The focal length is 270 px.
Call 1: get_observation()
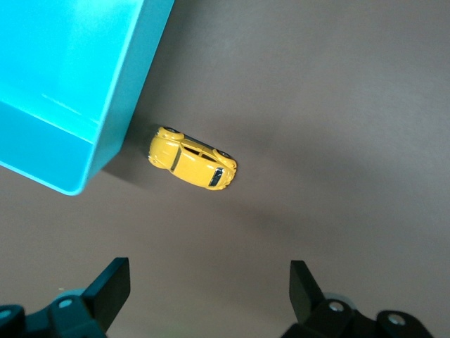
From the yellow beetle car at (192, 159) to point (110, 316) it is 196 millimetres.
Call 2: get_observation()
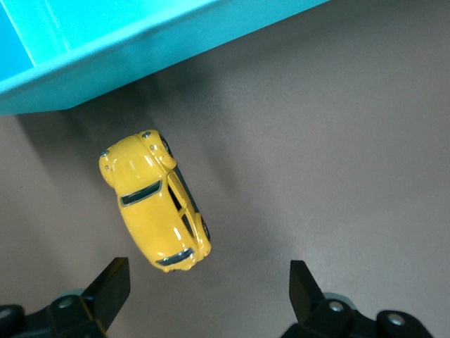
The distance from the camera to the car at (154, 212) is 175 millimetres.
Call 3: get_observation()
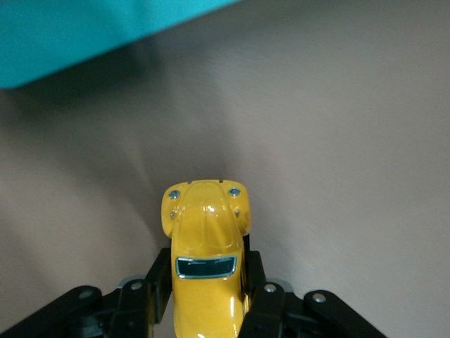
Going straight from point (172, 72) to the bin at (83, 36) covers 49 millimetres.
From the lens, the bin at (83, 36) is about 143 millimetres away.
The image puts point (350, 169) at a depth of 184 millimetres.
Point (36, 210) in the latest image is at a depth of 177 millimetres.
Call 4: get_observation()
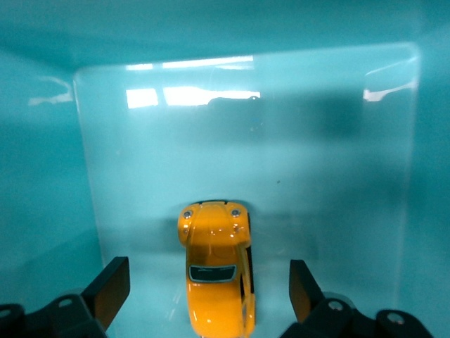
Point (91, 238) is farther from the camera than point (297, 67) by 33 millimetres.
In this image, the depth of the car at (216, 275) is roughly 164 millimetres.
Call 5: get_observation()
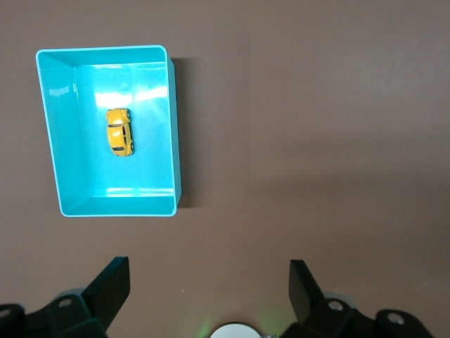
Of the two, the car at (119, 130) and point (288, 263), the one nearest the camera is the car at (119, 130).
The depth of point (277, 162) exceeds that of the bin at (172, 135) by 83 millimetres.
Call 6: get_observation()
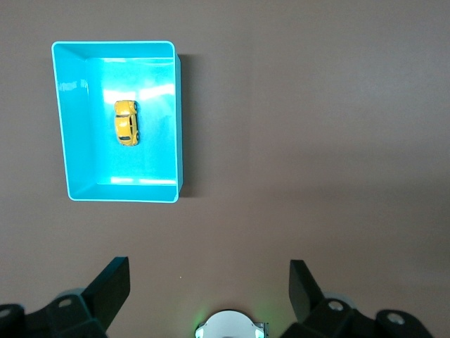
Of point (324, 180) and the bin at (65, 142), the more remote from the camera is point (324, 180).
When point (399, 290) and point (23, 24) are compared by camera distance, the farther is point (399, 290).
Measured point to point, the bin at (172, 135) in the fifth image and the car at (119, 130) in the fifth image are 132 millimetres apart.
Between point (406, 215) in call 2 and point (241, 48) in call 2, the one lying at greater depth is point (406, 215) in call 2.
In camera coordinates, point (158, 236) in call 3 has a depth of 185 millimetres.
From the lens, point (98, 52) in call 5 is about 505 millimetres away.
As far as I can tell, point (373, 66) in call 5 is 566 millimetres from the camera.
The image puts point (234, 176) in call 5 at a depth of 625 millimetres.
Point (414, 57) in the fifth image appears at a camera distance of 560 millimetres.
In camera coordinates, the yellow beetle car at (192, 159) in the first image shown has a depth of 305 millimetres.
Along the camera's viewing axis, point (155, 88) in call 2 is 193 millimetres out.
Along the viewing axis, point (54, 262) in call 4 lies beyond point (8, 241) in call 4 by 28 millimetres.
